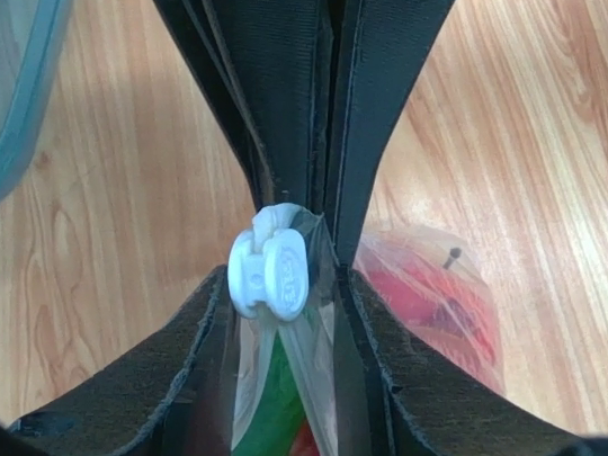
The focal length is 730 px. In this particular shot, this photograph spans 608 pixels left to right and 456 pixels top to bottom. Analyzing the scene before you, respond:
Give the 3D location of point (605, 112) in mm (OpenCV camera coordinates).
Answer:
(159, -61, 386)

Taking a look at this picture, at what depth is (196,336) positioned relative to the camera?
108 millimetres

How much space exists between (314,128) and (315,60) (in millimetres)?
14

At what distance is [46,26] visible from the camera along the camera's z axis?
33.7cm

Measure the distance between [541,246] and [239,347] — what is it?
268 millimetres

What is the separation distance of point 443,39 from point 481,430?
35.2cm

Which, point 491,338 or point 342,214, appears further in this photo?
point 491,338

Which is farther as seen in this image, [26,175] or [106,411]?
[26,175]

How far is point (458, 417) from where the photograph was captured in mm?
81

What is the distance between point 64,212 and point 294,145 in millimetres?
299

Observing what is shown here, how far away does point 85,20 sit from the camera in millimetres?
417

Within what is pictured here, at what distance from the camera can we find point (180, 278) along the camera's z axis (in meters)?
0.383

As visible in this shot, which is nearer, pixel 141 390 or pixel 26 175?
pixel 141 390

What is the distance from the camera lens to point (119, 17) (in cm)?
41.6

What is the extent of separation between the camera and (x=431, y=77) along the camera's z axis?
0.396 m

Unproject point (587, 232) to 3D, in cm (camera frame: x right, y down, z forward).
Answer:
(14.4, 0.2, 37.4)

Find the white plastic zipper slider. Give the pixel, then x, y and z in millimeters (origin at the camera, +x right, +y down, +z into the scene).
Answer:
(268,273), at (-6, 7, 123)

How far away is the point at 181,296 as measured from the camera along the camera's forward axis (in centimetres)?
38.1
